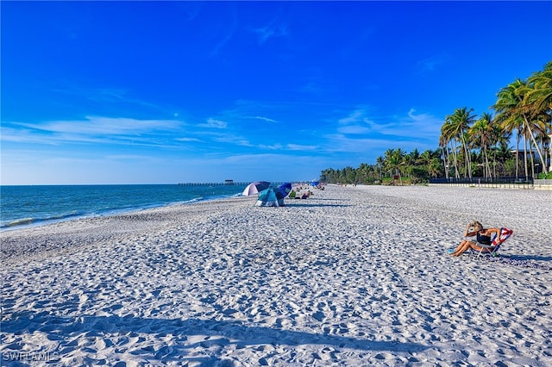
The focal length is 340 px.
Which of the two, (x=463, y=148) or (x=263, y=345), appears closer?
(x=263, y=345)

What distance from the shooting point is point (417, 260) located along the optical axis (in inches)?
301

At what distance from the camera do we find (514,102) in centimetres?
4294

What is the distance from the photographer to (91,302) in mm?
5273

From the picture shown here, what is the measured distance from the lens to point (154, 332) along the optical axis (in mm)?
4246

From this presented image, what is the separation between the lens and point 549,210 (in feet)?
55.2

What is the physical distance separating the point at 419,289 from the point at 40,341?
5.56 metres

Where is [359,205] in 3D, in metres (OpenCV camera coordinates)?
(5.78, 1.53, 23.36)

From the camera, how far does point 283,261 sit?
780 cm

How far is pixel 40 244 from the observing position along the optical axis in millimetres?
11805

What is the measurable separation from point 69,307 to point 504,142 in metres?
82.5

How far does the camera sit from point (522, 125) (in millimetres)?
45812

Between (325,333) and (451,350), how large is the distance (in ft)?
4.61

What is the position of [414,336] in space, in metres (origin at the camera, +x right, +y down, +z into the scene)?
(1.68, 1.85, 4.07)

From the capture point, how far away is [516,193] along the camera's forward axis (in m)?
31.3

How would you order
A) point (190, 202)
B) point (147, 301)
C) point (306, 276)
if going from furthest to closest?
point (190, 202) > point (306, 276) > point (147, 301)

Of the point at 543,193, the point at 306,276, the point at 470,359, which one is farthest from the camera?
the point at 543,193

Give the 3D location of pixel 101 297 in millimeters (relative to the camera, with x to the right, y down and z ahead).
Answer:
(-2857, 1869, 5500)

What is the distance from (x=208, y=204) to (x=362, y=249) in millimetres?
25038

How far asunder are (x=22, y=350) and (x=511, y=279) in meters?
7.60

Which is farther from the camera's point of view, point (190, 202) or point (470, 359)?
point (190, 202)

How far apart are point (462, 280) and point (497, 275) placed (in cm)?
85

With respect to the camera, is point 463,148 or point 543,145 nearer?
point 543,145
